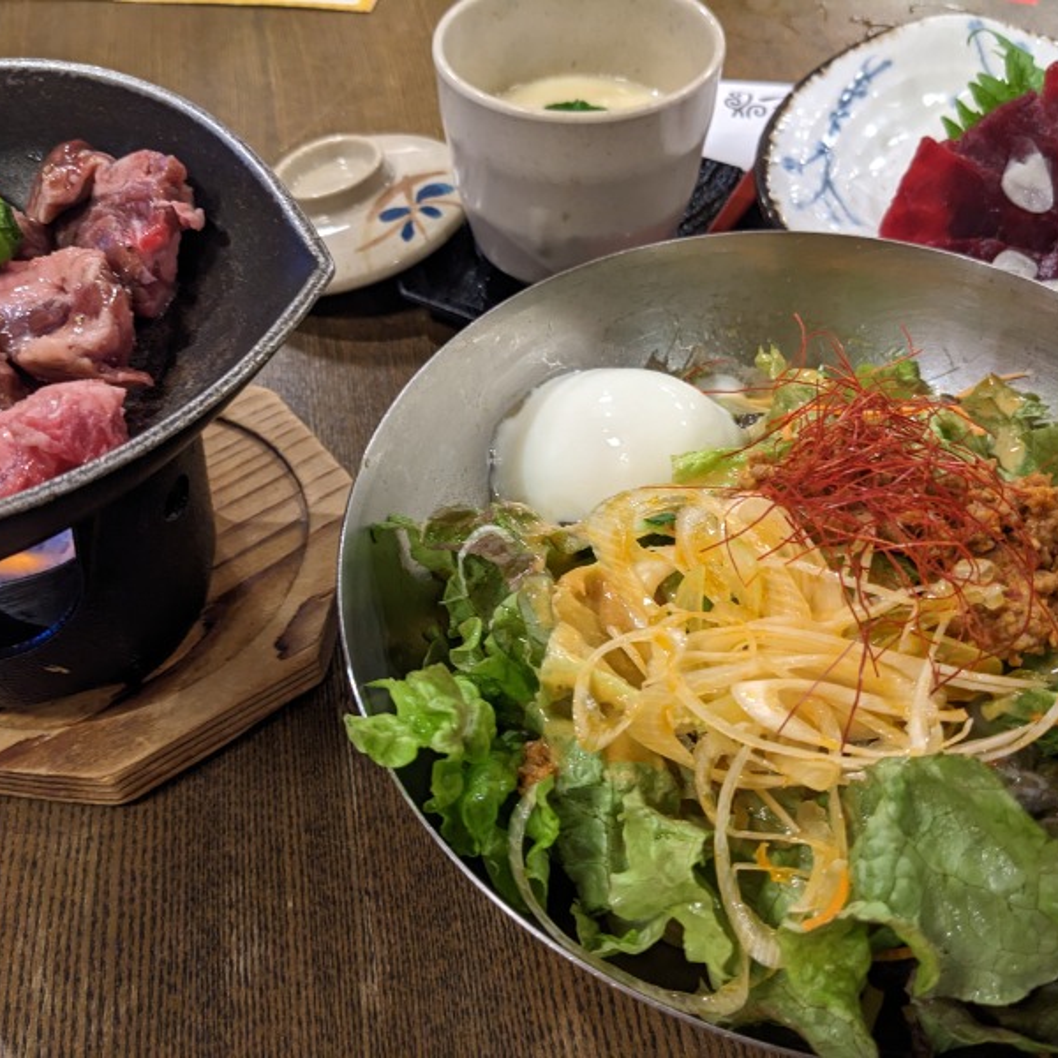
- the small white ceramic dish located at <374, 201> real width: 62 mm
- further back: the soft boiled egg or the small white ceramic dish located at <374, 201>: the small white ceramic dish
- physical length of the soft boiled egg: 60 mm
